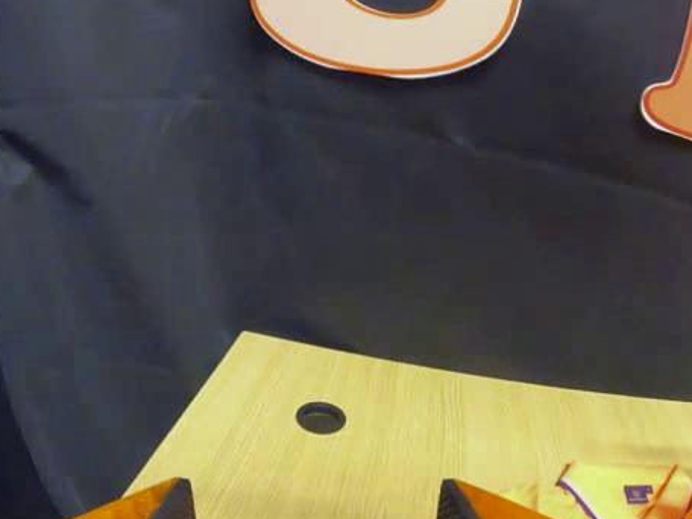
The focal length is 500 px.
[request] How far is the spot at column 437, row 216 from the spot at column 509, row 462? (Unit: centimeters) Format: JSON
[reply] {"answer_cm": 31}
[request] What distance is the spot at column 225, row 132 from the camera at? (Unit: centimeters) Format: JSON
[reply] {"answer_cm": 49}
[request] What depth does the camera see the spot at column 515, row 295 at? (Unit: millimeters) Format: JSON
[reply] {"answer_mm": 521}
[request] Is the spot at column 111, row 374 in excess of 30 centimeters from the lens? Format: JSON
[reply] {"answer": true}
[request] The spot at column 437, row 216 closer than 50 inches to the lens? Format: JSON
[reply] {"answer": true}
